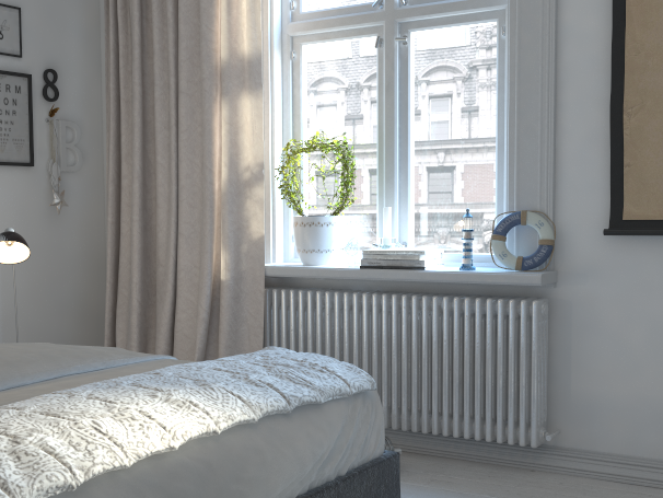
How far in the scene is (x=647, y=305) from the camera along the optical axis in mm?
3536

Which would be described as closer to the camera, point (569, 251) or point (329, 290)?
point (569, 251)

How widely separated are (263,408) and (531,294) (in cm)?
184

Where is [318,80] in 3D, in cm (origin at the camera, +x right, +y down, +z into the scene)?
(-6, -74, 430)

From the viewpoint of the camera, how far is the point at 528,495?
338cm

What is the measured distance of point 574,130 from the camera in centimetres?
364

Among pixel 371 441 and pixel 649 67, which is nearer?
pixel 371 441

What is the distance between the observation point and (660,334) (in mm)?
3518

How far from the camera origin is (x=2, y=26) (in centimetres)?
421

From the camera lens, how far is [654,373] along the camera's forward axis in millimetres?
3531

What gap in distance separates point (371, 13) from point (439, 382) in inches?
60.9

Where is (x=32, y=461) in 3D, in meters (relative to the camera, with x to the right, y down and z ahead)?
(-0.51, 0.36, 1.61)

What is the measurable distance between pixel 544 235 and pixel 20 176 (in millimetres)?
2302

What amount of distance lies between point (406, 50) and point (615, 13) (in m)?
0.88

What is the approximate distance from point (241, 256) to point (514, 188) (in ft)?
3.84

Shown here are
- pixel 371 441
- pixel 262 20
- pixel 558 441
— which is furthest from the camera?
pixel 262 20

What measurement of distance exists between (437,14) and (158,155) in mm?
1335

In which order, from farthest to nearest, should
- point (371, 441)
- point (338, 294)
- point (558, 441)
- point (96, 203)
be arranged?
1. point (96, 203)
2. point (338, 294)
3. point (558, 441)
4. point (371, 441)

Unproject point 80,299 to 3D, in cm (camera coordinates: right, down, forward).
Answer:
(-123, 24, 465)

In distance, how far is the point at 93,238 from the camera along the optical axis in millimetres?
4727

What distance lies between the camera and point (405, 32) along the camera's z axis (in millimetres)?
4061

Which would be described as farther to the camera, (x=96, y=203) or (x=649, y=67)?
(x=96, y=203)

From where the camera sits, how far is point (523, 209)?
3724 millimetres
